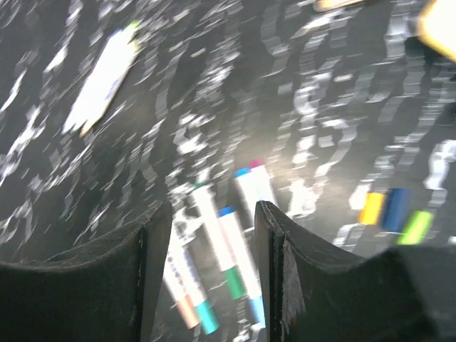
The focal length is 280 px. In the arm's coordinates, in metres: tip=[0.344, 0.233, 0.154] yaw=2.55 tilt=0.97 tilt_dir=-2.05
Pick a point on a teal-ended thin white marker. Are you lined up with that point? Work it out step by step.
Teal-ended thin white marker: pixel (229, 219)
Spot straight below the gripper: (239, 200)
Gap right in the image ~ -0.009 m
Gap up in the image ~ -0.018 m
Image right, in the arm's axes = (cos(yaw), sin(yaw)) = (cos(2.55), sin(2.55)) = (-0.830, 0.558)
Image up, in the arm's axes = (-sin(yaw), cos(yaw)) = (-0.558, -0.830)
Move = gap right * image right + gap up * image up = -0.009 * (-0.830, 0.558) + (-0.018) * (-0.558, -0.830) = (0.018, 0.010) m
Target = tip + move = (0.344, 0.233) + (0.018, 0.010) = (0.362, 0.243) m
Length of the move = sqrt(0.018**2 + 0.010**2) = 0.021 m
Lined up (within 0.02 m)? 0.021 >= 0.02, so no
